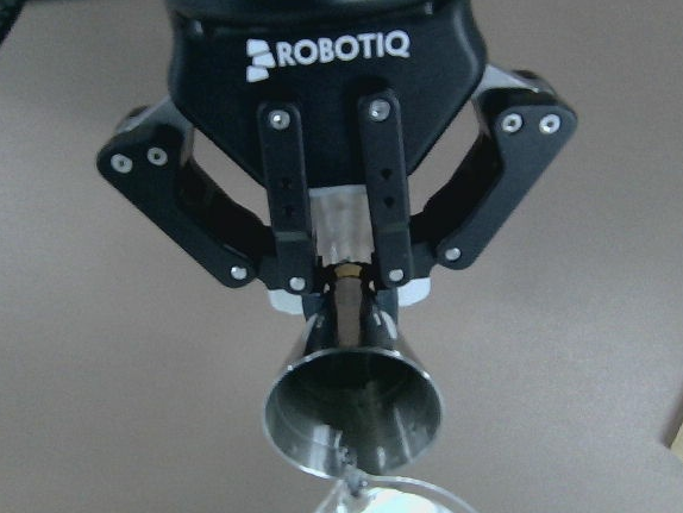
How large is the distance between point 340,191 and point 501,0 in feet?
0.76

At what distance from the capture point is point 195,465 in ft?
1.24

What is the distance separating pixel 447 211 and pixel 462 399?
24.2 cm

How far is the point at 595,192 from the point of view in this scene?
353 mm

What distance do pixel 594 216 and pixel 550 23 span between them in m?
0.12

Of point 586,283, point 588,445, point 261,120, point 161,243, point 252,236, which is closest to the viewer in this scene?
point 261,120

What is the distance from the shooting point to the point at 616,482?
40.0 centimetres

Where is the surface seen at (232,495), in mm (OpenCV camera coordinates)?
(-76, 168, 383)

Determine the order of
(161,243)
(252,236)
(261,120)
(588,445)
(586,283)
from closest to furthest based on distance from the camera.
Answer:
(261,120), (252,236), (161,243), (586,283), (588,445)

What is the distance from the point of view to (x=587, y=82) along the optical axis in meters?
0.34

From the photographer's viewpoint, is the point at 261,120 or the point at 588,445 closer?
the point at 261,120

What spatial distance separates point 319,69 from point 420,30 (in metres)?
0.03

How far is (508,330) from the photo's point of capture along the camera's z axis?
37.0cm

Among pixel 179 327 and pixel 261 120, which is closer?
pixel 261 120

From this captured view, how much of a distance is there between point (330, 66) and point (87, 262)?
0.26 metres

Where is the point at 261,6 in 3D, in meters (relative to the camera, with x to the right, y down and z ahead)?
(-0.017, -0.052, 0.114)

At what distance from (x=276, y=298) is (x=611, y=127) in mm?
267

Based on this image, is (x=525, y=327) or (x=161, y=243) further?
(x=525, y=327)

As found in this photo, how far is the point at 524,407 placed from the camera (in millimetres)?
383

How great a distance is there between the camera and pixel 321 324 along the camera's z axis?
0.15 m

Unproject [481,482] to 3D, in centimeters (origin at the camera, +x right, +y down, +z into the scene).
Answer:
(10.0, 16.3, 39.3)

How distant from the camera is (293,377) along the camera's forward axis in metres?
0.16

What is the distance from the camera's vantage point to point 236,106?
0.14m
